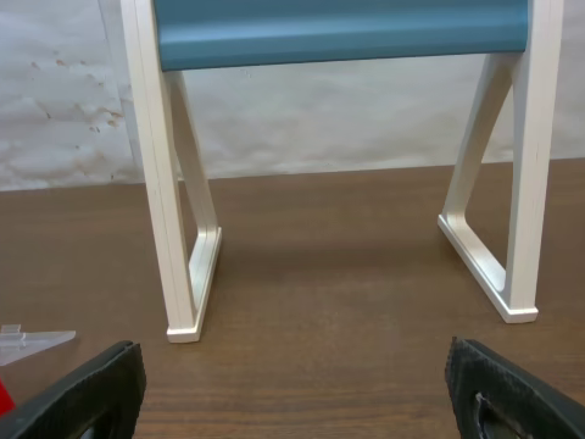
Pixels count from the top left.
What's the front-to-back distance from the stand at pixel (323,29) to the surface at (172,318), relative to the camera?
approx. 2.2 inches
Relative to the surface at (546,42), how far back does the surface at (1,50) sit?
approx. 10.8 inches
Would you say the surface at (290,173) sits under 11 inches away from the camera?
no
